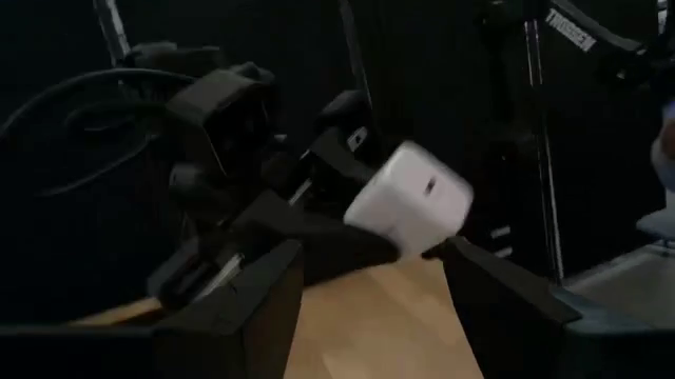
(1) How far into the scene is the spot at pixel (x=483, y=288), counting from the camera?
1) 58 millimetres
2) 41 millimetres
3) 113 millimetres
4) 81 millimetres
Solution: 4
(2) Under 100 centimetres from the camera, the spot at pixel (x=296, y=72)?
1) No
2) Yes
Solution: 2
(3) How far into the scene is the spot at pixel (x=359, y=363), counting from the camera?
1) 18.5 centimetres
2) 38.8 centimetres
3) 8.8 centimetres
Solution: 2
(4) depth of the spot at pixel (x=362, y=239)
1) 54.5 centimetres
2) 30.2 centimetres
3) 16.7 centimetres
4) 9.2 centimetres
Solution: 3
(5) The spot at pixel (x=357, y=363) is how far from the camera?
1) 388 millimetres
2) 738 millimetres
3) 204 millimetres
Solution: 1
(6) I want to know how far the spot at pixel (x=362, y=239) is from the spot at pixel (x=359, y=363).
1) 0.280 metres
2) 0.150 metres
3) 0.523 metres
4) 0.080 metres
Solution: 1
